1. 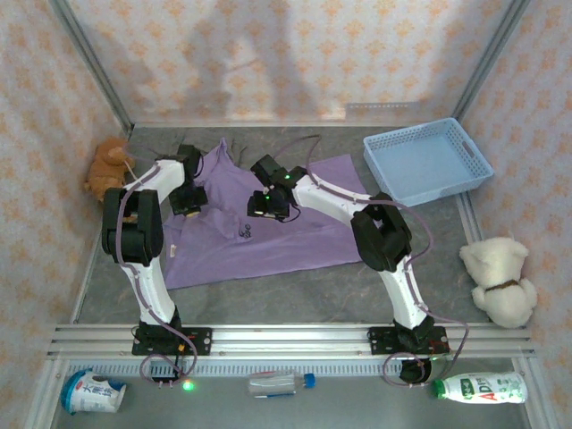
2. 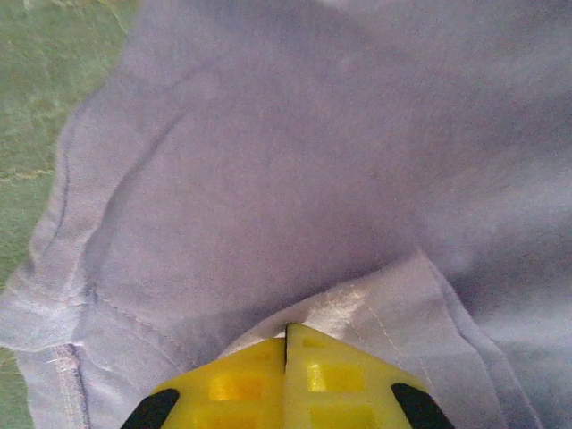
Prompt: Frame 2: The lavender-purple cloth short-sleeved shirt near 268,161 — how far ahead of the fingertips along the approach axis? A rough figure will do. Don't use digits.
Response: two centimetres

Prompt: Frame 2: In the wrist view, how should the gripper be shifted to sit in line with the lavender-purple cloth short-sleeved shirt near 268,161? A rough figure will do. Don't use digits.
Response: one centimetre to the left, four centimetres up

